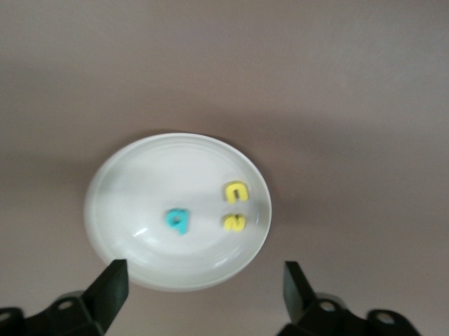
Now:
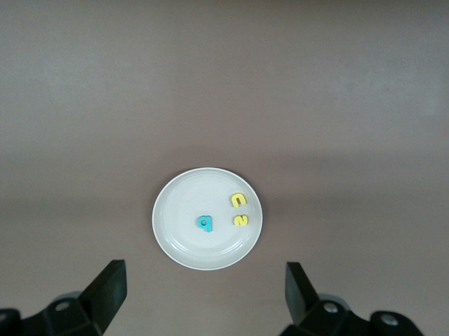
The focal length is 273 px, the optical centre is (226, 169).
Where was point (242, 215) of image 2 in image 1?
[238, 216]
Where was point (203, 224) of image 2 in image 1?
[174, 222]
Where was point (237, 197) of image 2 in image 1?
[236, 189]
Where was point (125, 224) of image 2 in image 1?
[44, 206]
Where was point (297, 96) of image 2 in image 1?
[367, 33]
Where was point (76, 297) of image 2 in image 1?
on the gripper
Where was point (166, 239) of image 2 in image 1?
[112, 239]
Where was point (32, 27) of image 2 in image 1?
out of view
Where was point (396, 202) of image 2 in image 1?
out of view
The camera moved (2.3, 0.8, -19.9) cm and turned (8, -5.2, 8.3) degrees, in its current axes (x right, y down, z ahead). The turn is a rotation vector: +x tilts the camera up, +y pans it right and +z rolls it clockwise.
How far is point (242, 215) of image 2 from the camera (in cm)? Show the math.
Match in image 1: (238, 216)
Lens distortion: small
Corrected for the turn = (238, 216) rotated by (-8, 5.2, -8.3) degrees = (274, 253)
Parallax in y = 253 - 215 = 38 px
Pixels from centre = 253 - 169 = 84 px
Depth = (focal length × move down - pixels from centre × move ahead) / parallax = (273 × 0.8 - 84 × (-19.9)) / 38 = (218.4 - (-1671.6)) / 38 = 1890 / 38 = 49.7 cm
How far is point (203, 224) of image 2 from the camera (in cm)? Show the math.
Match in image 1: (174, 222)
Lens distortion: small
Corrected for the turn = (174, 222) rotated by (-8, 5.2, -8.3) degrees = (209, 267)
Parallax in y = 267 - 224 = 43 px
Pixels from centre = 267 - 169 = 98 px
Depth = (focal length × move down - pixels from centre × move ahead) / parallax = (273 × 0.8 - 98 × (-19.9)) / 43 = (218.4 - (-1950.2)) / 43 = 2168.6 / 43 = 50.4 cm
